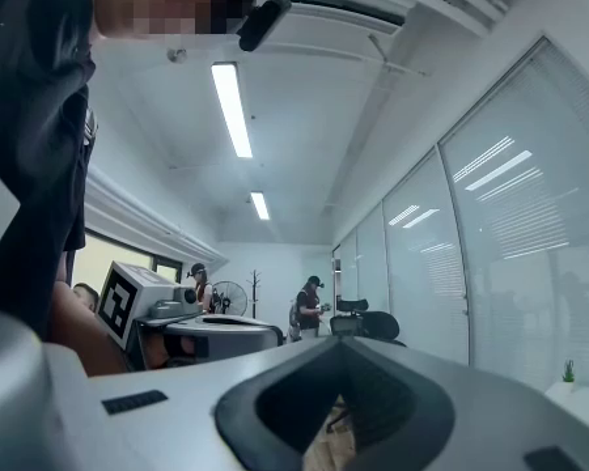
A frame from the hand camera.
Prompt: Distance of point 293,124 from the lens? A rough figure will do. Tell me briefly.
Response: Roughly 2.8 metres from the viewpoint.

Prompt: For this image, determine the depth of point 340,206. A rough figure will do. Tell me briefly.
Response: 4.7 metres.

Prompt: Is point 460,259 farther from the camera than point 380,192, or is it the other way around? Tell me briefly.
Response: Point 380,192, by depth.

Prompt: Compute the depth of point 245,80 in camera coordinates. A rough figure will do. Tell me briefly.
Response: Somewhere near 2.1 metres.

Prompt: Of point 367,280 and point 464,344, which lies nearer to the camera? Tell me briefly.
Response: Going with point 464,344.

